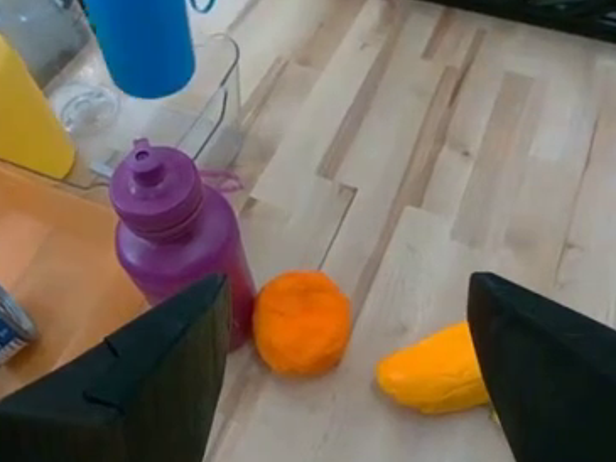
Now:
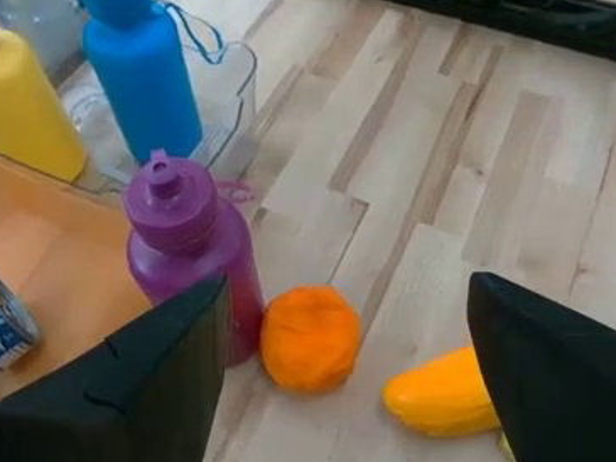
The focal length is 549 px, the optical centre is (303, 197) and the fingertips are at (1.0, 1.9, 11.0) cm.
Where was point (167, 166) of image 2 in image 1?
[149, 154]
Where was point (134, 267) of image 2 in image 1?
[122, 257]
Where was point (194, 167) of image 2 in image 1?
[178, 155]
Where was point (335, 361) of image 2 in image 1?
[327, 344]
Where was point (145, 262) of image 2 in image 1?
[134, 252]
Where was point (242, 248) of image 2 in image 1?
[230, 235]
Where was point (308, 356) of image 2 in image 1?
[300, 339]
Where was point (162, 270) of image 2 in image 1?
[150, 258]
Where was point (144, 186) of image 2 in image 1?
[127, 175]
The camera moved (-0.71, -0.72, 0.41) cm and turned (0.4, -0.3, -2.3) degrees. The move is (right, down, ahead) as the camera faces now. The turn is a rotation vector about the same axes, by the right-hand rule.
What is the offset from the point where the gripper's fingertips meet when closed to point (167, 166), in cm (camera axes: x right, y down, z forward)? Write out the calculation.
Same point in image 1: (149, 154)
Lens distortion: small
Corrected for the turn = (149, 154) rotated by (-0.4, 0.3, 2.3) degrees = (154, 152)
Shift in y = 152 − 166 = -14 px
Pixels from centre = 152 − 197 = -45 px
Depth = (focal length × move down − pixels from centre × move ahead) ÷ shift = (549 × (-0.72) − (-45) × 0.41) ÷ (-14) = (-395.28 − (-18.45)) ÷ (-14) = -376.83 ÷ (-14) = 26.9 cm
Right of the camera = (x − centre x) × depth ÷ focal length = (167 − 303) × 26.9 ÷ 549 = -6.7 cm
Down from the camera = (y − centre y) × depth ÷ focal length = (166 − 197) × 26.9 ÷ 549 = -1.5 cm
From the fingertips = (right, down, depth) − fingertips = (-6.7, -1.5, 26.9) − (1.0, 1.9, 11.0) = (-7.7, -3.4, 15.9) cm
If I closed now, would that point be between the fingertips? no
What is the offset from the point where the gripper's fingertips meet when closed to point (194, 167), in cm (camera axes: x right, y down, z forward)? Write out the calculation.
Same point in image 1: (178, 155)
Lens distortion: small
Corrected for the turn = (178, 155) rotated by (-0.4, 0.3, 2.3) degrees = (183, 154)
Shift in y = 154 − 167 = -13 px
Pixels from centre = 154 − 197 = -43 px
Depth = (focal length × move down − pixels from centre × move ahead) ÷ shift = (549 × (-0.72) − (-43) × 0.41) ÷ (-13) = (-395.28 − (-17.63)) ÷ (-13) = -377.65 ÷ (-13) = 29.0 cm
Right of the camera = (x − centre x) × depth ÷ focal length = (194 − 303) × 29.0 ÷ 549 = -5.8 cm
Down from the camera = (y − centre y) × depth ÷ focal length = (167 − 197) × 29.0 ÷ 549 = -1.6 cm
From the fingertips = (right, down, depth) − fingertips = (-5.8, -1.6, 29.0) − (1.0, 1.9, 11.0) = (-6.8, -3.5, 18.0) cm
If I closed now, would that point be between the fingertips? no
